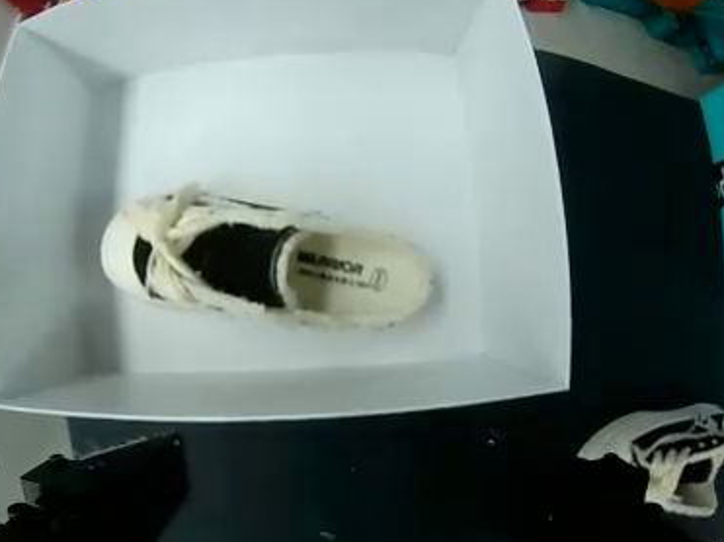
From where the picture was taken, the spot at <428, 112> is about 14.0 inches away.
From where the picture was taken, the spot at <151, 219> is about 10.0 inches away.
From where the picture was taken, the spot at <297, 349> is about 13.2 inches away.
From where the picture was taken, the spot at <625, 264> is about 14.6 inches away.
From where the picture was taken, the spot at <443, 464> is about 13.4 inches away.
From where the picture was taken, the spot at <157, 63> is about 12.7 inches away.
